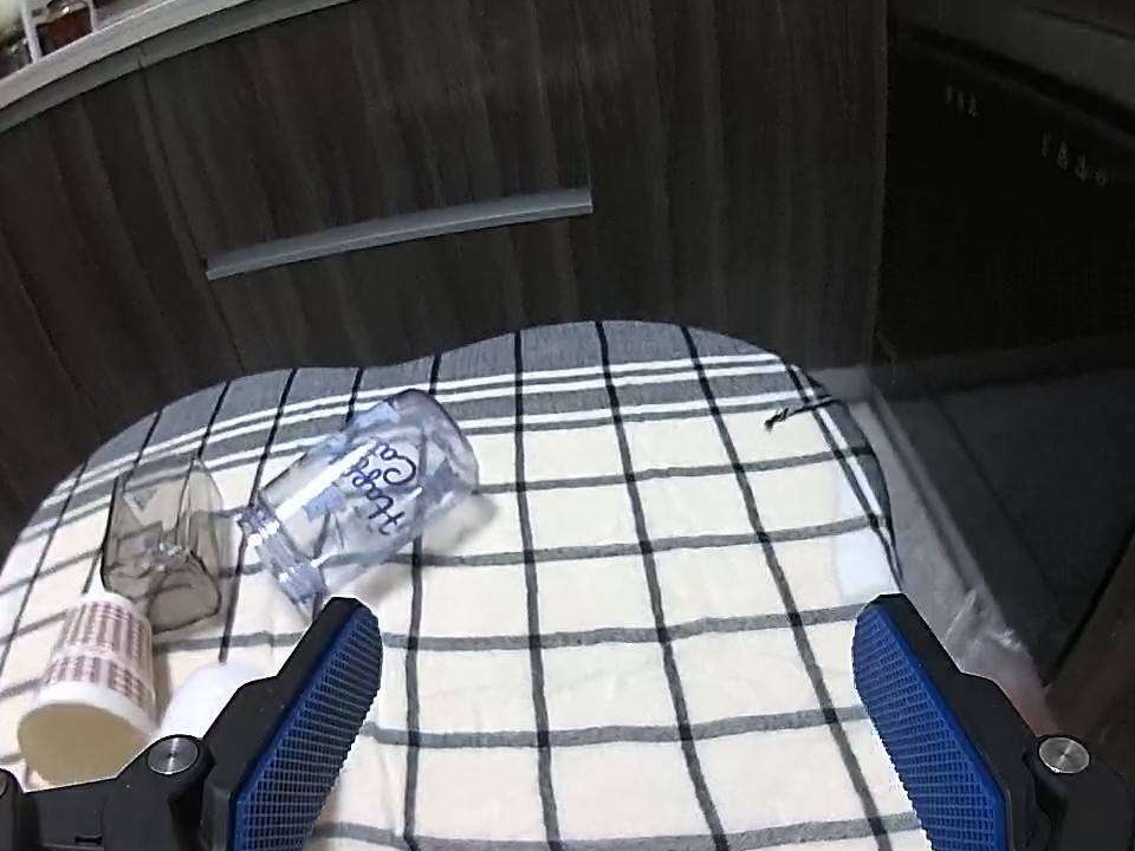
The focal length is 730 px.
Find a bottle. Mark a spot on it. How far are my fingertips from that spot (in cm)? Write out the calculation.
Where the fingertips would meet: at (622, 612), depth ≈ 12.9 cm
Bottle: at (369, 499), depth ≈ 34.3 cm
Ahead = object depth - fingertip depth = 34.3 - 12.9 = 21.4 cm
Right of the fingertips ≈ -12.3 cm
Down from the fingertips ≈ 0.6 cm
Straight-line distance = √(ahead² + right² + down²) = √(21.4² + (-12.3)² + 0.6²) = 24.7 cm
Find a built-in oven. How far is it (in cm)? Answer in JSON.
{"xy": [1055, 215], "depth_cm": 54.1}
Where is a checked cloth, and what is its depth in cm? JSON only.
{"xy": [605, 783], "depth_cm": 26.8}
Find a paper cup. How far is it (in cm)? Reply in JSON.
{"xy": [91, 688], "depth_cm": 24.0}
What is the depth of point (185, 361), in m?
1.07
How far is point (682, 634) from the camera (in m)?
0.33
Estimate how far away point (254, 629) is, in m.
0.35
